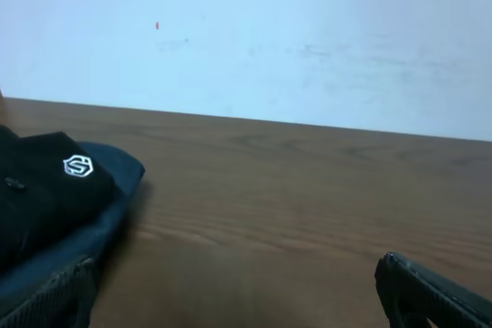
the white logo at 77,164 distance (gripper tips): 20cm
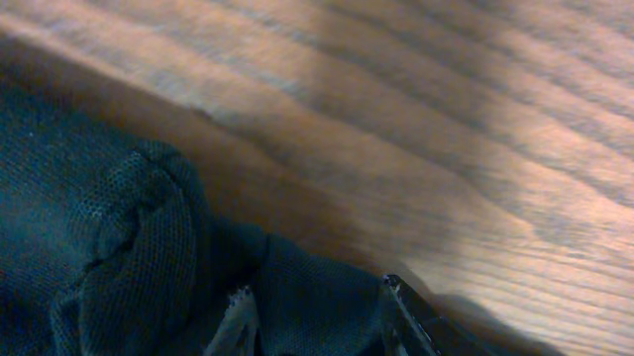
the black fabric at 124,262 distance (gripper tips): 5cm
